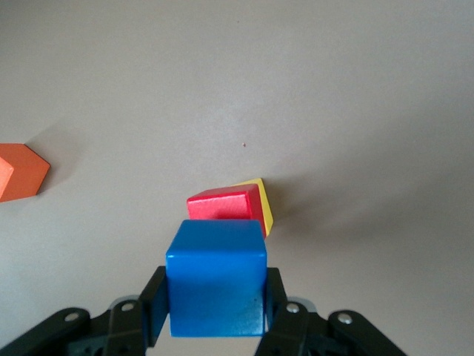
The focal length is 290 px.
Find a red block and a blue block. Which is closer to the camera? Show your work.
Red block: at (238, 202), depth ≈ 20.4 cm
Blue block: at (216, 257), depth ≈ 14.4 cm
Compare the depths: 14.4 < 20.4
Closer to the camera: blue block
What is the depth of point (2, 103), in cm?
35.6
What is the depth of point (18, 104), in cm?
35.2
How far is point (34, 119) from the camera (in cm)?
35.0
